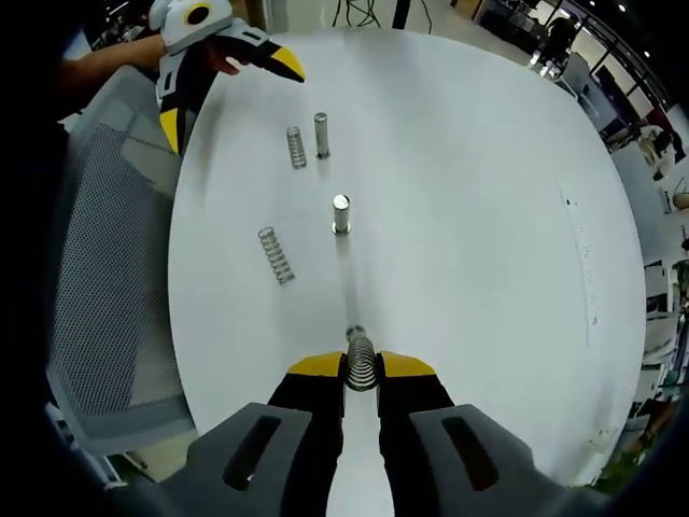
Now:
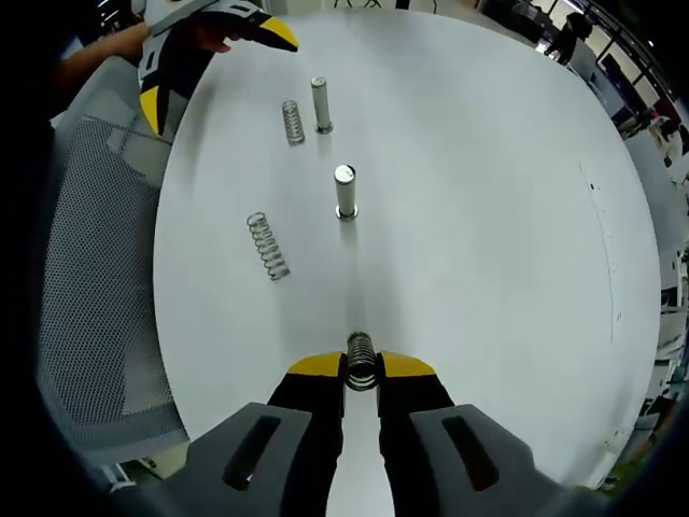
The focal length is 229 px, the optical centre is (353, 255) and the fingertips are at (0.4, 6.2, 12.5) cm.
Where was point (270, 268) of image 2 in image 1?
[278, 273]
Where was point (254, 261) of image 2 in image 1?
[263, 267]
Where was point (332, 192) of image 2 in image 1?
[329, 213]
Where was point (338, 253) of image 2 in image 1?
[334, 263]
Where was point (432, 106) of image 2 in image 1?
[419, 130]
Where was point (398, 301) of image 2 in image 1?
[385, 304]
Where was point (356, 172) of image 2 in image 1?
[350, 201]
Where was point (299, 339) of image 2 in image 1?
[301, 339]
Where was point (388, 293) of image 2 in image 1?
[378, 299]
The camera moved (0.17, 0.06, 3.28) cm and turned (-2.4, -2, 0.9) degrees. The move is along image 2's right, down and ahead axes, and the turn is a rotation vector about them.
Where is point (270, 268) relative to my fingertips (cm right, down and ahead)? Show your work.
In image 1: (278, 273)
Lens distortion: too large to triangulate
Depth by eye ≈ 16.1 cm
Right of the camera ≈ -6.1 cm
Down from the camera ≈ 1.0 cm
From the fingertips = (right, down, depth) − fingertips = (-6.1, 1.0, 16.1) − (0.4, 6.2, 12.5) = (-6.5, -5.2, 3.6) cm
Between the fingers? no
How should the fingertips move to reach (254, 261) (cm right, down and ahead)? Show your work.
In image 1: (263, 267)
Lens distortion: small
Corrected for the turn = (263, 267) rotated by (2.4, 2, -0.9) degrees = (272, 259)
Disparity in x = 272 − 254 = 18 px
Pixels from centre = 272 − 353 = -81 px
Depth = (focal length × move right − pixels from centre × move ahead) ÷ disparity = (229 × 0.17 − (-81) × 3.28) ÷ 18 = (38.93 − (-265.68)) ÷ 18 = 304.61 ÷ 18 = 16.9 cm
Right of the camera ≈ -7.8 cm
Down from the camera ≈ 0.5 cm
From the fingertips = (right, down, depth) − fingertips = (-7.8, 0.5, 16.9) − (0.4, 6.2, 12.5) = (-8.2, -5.7, 4.4) cm
Between the fingers? no
